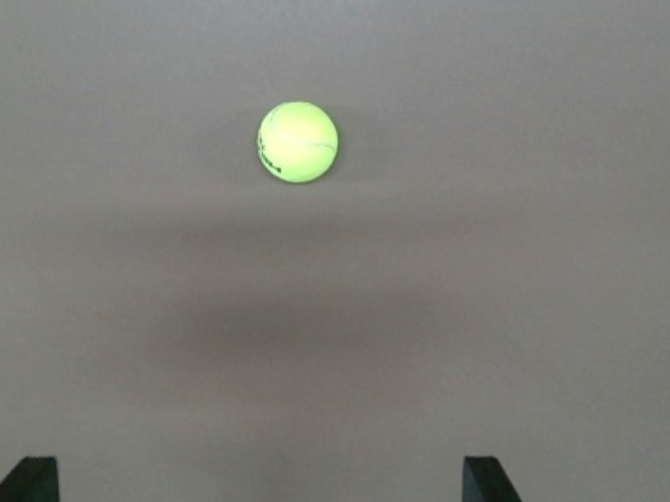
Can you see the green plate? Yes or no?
no
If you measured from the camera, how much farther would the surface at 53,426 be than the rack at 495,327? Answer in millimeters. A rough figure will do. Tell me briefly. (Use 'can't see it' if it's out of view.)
can't see it
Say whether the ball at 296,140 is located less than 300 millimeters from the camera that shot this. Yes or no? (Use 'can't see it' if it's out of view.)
no
